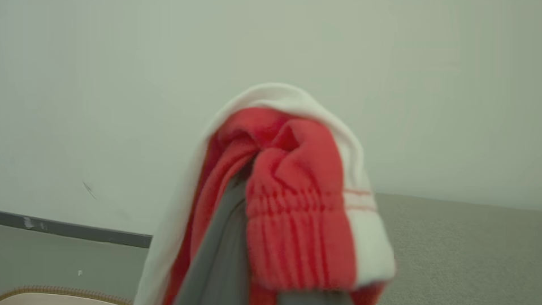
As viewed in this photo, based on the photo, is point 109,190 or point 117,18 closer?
point 117,18

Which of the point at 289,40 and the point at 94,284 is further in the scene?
the point at 94,284

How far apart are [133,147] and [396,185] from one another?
0.638 meters

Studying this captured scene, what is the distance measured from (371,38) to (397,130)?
207mm

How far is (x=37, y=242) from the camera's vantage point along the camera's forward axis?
744mm

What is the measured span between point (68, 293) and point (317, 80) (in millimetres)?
622

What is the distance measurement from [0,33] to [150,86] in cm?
36.1

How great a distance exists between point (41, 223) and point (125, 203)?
0.933ft

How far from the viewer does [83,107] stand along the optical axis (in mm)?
622

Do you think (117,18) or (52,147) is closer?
(117,18)

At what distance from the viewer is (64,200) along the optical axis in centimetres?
73.9

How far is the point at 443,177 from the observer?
0.676 metres

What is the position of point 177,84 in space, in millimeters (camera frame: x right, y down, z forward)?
(-203, -150, 595)

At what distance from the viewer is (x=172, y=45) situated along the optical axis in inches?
22.04

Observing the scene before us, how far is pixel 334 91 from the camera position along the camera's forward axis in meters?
0.594

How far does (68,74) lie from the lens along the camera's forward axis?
0.589 meters

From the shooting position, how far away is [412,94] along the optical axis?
23.36 inches

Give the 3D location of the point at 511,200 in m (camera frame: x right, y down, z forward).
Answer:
(0.569, 0.112, 0.696)

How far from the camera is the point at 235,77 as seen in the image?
58.6 centimetres

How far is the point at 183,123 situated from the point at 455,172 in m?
0.631

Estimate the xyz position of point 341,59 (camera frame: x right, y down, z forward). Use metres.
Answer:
(0.143, -0.189, 0.565)
